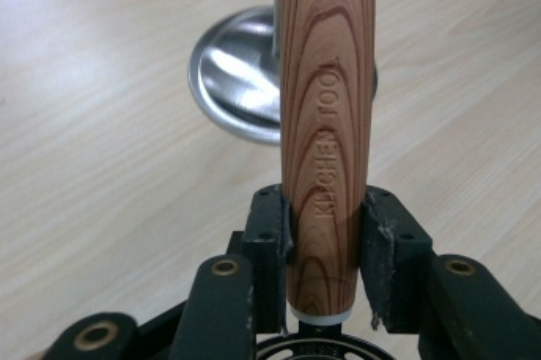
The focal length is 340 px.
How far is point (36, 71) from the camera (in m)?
0.256
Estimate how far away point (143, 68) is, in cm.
26.4
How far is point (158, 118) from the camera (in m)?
0.243
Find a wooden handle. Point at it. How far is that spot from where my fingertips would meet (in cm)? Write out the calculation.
Where the fingertips would meet: at (323, 211), depth ≈ 11.4 cm
Wooden handle: at (326, 118), depth ≈ 8.7 cm
Forward = object depth - fingertip depth = 8.7 - 11.4 = -2.7 cm
Right of the fingertips ≈ -0.1 cm
Down from the fingertips ≈ -2.5 cm
Distance = √(forward² + right² + down²) = √((-2.7)² + (-0.1)² + (-2.5)²) = 3.7 cm
